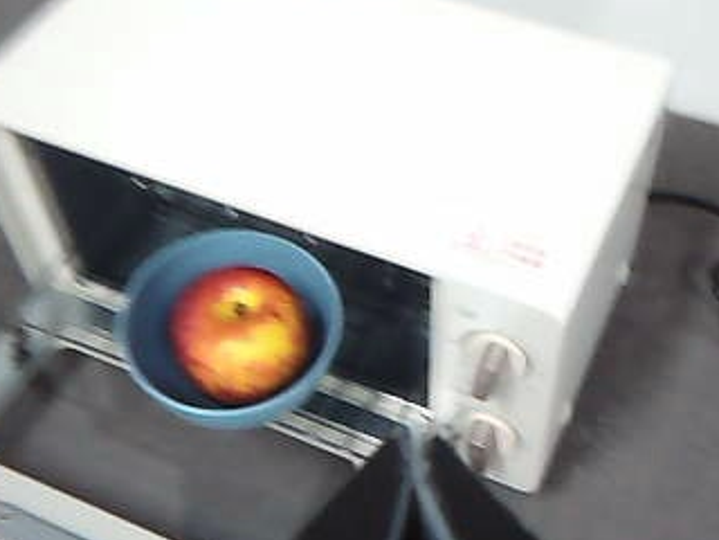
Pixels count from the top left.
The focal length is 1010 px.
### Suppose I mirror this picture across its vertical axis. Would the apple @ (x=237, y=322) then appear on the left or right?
Right.

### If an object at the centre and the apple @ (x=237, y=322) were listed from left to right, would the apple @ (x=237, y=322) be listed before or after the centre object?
Before.

